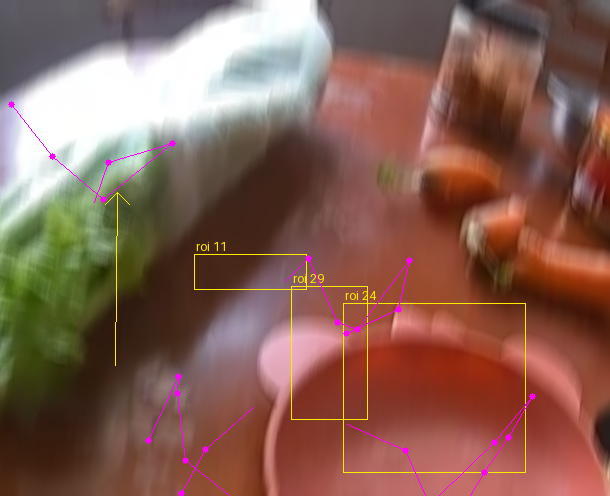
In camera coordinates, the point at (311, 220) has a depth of 340 mm.
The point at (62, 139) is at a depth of 385 mm.
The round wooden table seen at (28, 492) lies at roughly 168 mm from the camera.
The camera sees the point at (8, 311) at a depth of 171 mm.
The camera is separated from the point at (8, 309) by 172 mm.
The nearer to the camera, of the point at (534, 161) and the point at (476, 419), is the point at (476, 419).
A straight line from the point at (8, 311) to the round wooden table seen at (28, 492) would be 73 mm long.
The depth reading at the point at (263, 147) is 329 mm.
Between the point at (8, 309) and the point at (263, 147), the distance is 197 mm.
